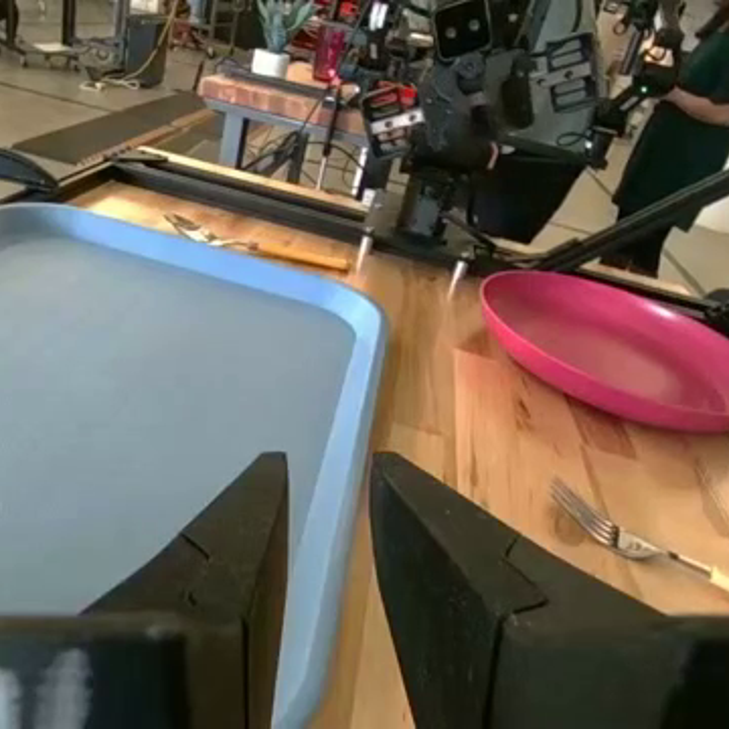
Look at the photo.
- the fork seen at (628,545) ahead of fingertips along the gripper's axis: 0.222m
- left-right and up-down from the gripper axis to the fork seen at (628,545): Right by 0.192m / down by 0.167m
